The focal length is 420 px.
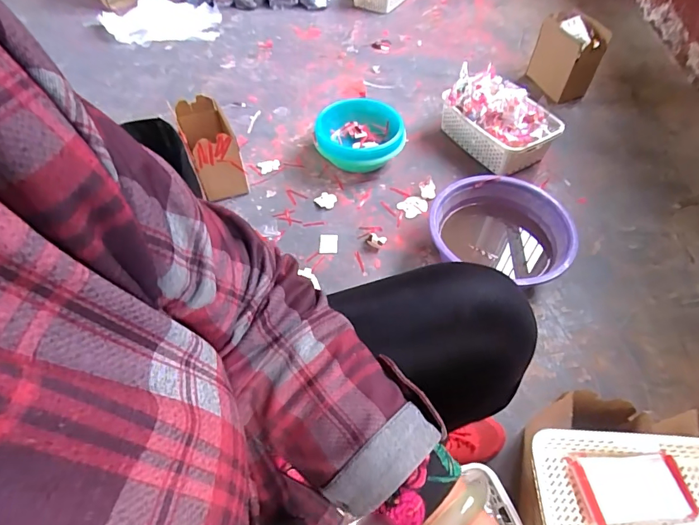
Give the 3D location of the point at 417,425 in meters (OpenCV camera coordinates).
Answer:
(0.043, 0.103, 0.272)

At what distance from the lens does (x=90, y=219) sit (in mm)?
163

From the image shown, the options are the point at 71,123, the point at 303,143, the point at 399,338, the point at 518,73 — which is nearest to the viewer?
the point at 71,123

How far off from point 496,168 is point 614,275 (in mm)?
368

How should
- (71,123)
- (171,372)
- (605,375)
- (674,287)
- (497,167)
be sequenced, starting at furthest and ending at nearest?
(497,167), (674,287), (605,375), (171,372), (71,123)

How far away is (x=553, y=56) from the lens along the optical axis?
126.7 centimetres

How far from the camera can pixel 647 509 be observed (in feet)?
1.658

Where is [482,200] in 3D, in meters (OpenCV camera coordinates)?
(0.304, -0.143, 0.974)

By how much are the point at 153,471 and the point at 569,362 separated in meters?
0.828

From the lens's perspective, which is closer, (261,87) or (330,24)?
(261,87)

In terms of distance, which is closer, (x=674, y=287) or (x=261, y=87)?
(x=674, y=287)

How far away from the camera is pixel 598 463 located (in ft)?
1.746

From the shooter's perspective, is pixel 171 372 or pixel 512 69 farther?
pixel 512 69

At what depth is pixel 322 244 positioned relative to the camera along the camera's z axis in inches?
38.92

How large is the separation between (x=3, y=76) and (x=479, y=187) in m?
0.923

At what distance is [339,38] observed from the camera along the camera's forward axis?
1.555 metres

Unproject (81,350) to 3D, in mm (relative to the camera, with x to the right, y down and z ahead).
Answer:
(-105, 34, 163)

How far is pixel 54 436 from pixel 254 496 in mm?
192

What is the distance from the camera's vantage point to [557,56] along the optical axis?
1252 millimetres

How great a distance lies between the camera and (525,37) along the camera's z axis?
1.524 m

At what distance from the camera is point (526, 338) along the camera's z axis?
36.5 cm

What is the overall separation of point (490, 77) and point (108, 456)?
119.6cm

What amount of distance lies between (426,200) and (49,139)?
0.980m
